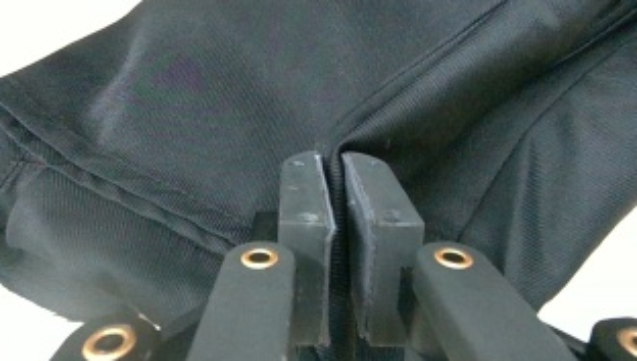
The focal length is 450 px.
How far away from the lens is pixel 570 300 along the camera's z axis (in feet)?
0.37

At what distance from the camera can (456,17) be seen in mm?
115

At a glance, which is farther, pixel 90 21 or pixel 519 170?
pixel 90 21

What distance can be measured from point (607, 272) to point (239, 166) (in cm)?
9.5

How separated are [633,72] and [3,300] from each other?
23.0cm

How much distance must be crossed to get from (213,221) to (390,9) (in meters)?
0.08

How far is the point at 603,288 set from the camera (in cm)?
11.0

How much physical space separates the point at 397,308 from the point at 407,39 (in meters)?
0.07

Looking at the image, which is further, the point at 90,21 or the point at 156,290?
the point at 90,21

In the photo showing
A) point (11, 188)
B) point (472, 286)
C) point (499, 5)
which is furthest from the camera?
point (11, 188)

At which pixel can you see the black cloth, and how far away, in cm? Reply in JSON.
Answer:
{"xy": [288, 58], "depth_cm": 13.7}

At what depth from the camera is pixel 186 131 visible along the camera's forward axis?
0.446 ft

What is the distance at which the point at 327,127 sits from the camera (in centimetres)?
11.4

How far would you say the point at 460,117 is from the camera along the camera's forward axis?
0.379 ft

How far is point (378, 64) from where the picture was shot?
0.12m

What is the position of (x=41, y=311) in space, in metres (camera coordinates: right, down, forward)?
(-0.105, 0.049, 0.163)

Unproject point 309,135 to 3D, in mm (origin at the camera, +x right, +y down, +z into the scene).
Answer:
(-3, -12, 117)

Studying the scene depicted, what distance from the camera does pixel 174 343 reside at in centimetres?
6.2
